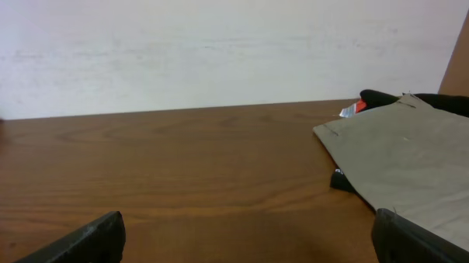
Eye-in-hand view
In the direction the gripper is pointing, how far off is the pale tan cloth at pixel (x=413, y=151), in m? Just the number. 0.265
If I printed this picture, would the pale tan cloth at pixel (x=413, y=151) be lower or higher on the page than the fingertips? higher
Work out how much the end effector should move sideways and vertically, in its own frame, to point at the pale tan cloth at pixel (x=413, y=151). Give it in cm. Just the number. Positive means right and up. +25.0, -10.3
